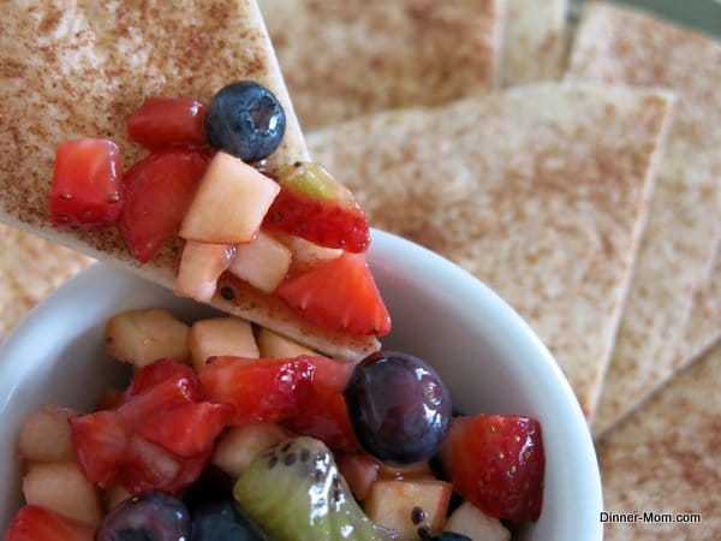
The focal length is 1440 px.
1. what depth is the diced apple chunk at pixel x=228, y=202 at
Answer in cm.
18.9 cm
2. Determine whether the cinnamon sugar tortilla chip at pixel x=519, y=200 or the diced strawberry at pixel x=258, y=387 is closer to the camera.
The diced strawberry
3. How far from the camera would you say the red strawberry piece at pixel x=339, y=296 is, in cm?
19.7 cm
